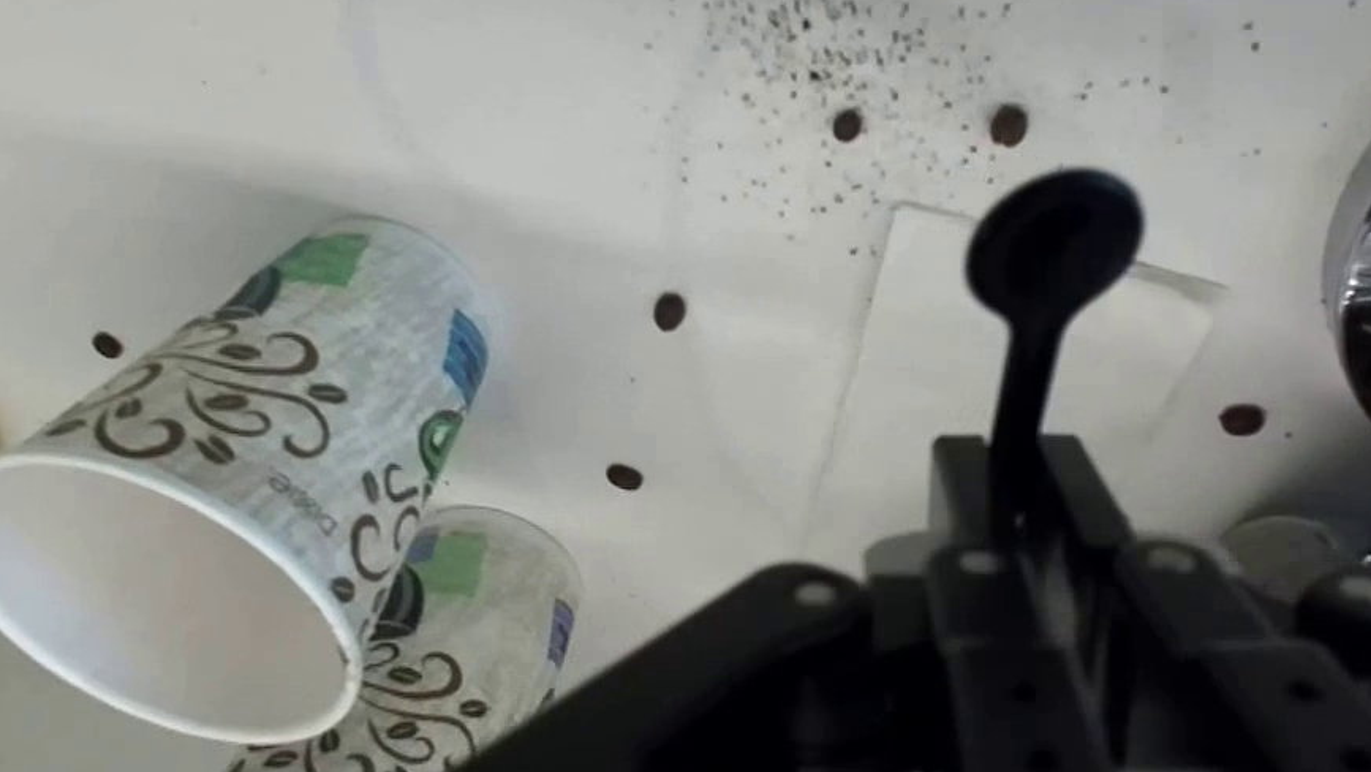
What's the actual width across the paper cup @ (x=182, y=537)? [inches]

3.1 inches

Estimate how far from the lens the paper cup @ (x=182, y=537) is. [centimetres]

27.7 centimetres

